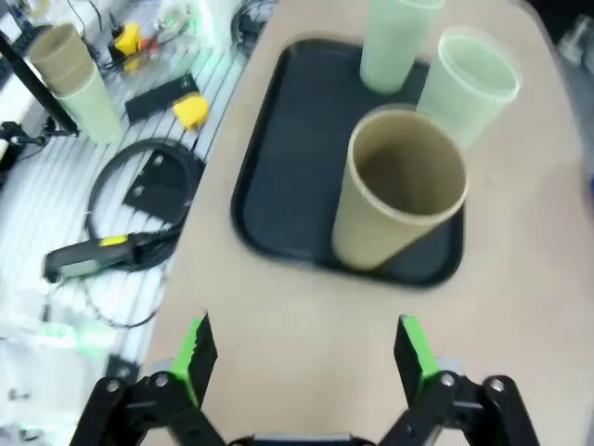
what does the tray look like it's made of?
it looks like plastic.
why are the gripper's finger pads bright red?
they're not red, they're green
What's the depth of the brown cup seen at (400, 200) in this frame? Tell me briefly.
It's roughly 31.1 cm from the lens.
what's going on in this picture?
a gripper with black and green fingers is over a table that has a tray and some cups on it, with cables and other gear off to the left.
Say how far the brown cup seen at (400, 200) is from point (248, 366). Tell me briefly.
Looks like 22.0 cm.
